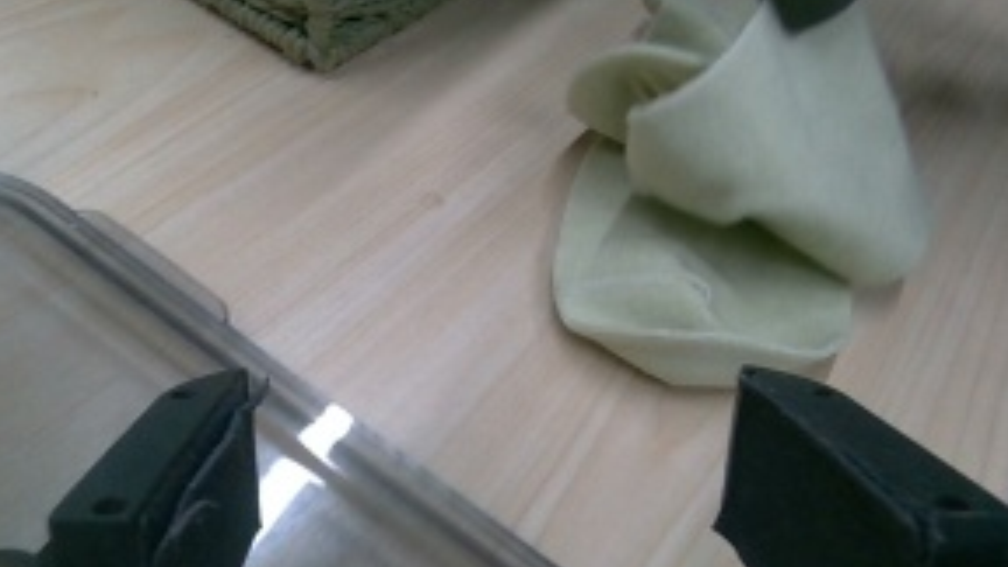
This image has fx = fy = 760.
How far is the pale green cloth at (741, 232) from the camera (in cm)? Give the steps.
Actual size ≈ 8.1 cm
Opposite edges: (729, 383), (759, 7)
Size in the image = √((759 - 729)² + (383 - 7)²) = 377 px
Distance = focal length · actual size / size in the image = 760 · 8.1 / 377 = 16.3 cm
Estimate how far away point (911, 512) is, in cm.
6.7
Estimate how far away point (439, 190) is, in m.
0.194
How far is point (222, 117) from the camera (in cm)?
19.5
